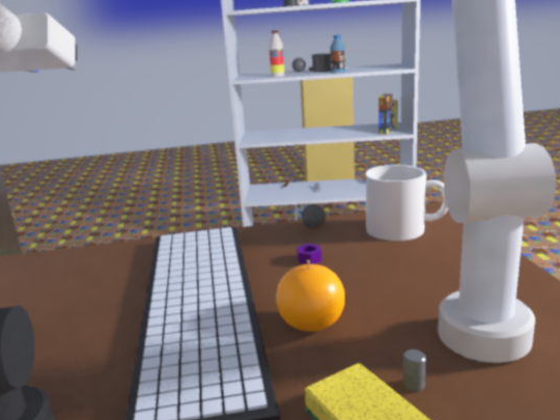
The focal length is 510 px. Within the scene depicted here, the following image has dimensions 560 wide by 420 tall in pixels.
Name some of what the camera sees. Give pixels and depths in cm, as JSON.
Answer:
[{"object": "nut", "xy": [309, 254], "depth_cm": 70.8}, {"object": "ball", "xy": [313, 216], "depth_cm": 81.5}, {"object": "mug", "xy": [398, 202], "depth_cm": 75.1}, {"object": "cylinder", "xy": [414, 370], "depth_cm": 45.3}]

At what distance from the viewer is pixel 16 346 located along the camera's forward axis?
15.51 inches

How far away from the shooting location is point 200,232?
808 mm

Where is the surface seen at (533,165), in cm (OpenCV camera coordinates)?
(21.8, -3.8, 44.2)

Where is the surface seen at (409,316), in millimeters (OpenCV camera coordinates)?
(145, 120, 577)

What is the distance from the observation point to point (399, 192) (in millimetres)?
746

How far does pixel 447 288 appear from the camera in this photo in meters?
0.629

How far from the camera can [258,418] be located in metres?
0.427

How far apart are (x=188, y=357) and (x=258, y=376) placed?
0.079 meters

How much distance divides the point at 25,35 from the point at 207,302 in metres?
0.359

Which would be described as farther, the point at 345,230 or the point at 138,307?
the point at 345,230

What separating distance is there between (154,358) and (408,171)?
19.47 inches

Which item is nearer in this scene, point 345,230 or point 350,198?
point 345,230

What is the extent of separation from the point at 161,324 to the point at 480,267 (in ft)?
1.107

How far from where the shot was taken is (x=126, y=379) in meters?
0.506

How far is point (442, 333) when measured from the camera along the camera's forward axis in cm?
52.2

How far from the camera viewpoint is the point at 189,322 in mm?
565
